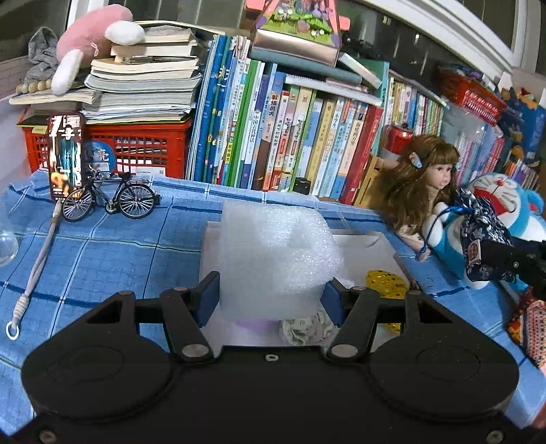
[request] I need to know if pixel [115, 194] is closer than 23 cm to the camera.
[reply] no
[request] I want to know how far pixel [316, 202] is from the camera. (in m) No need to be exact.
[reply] 0.52 m
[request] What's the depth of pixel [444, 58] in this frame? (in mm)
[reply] 551 mm
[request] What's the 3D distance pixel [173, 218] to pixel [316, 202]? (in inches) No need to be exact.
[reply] 11 in
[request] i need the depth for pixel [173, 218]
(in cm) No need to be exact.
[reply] 39 cm
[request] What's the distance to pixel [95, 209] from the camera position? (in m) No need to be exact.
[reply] 0.36 m
